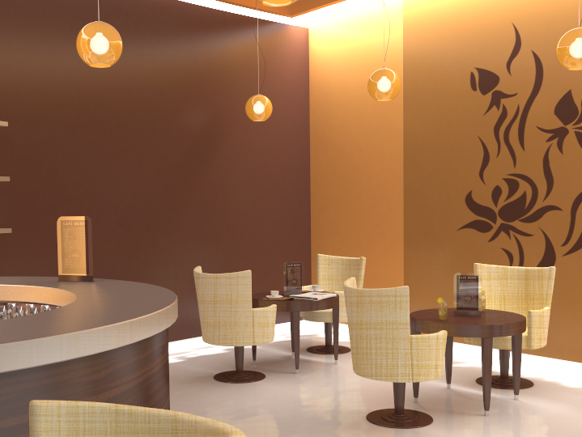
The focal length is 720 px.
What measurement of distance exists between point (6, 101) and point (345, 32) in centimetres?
424

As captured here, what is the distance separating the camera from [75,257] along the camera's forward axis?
450cm

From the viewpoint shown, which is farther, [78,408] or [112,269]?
[112,269]

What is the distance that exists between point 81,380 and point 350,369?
4.39 meters

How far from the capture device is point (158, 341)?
130 inches

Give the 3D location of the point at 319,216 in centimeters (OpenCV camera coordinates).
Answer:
(36, -2, 912)

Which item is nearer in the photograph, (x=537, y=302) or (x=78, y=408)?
(x=78, y=408)

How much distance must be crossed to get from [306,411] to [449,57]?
412 centimetres

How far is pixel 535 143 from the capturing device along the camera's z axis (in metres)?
6.90

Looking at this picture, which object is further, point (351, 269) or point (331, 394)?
point (351, 269)

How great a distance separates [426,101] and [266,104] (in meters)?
1.71

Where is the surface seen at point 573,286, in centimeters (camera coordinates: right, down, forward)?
(257, 62, 664)

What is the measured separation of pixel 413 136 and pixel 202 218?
2.50m

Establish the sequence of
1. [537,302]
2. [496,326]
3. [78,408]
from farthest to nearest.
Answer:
[537,302] → [496,326] → [78,408]

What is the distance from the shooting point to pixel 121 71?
7.23m

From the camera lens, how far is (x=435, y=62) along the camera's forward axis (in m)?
7.75

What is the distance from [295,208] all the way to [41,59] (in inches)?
146

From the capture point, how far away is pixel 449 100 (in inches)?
300

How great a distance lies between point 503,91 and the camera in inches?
282

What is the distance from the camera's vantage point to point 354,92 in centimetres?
863

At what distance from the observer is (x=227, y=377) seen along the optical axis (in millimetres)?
6433

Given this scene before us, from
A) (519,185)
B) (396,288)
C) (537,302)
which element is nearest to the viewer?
(396,288)

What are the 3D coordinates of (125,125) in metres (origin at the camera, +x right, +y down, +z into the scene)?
(-1.69, -0.94, 7.26)
